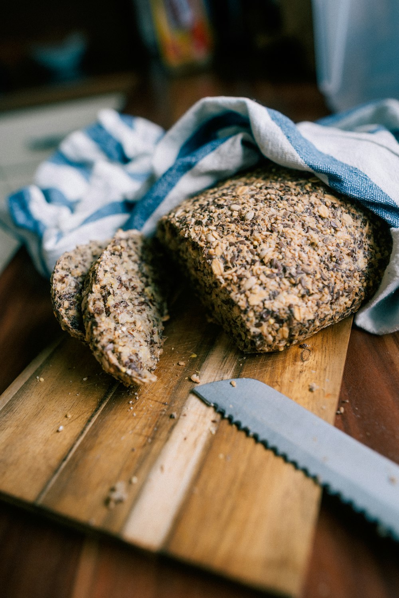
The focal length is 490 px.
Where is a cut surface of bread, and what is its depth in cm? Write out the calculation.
Position in the image: (125, 309)
Edges: (121, 231), (129, 384)
Size in pixels = √((129 − 121)² + (384 − 231)²) = 153 px
Actual size ≈ 9.0 cm
Distance = focal length × actual size / size in pixels = 490 × 9.0 / 153 = 28.8 cm
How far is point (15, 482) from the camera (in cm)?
25.4
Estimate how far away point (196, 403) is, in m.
0.274
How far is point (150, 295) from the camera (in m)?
0.310
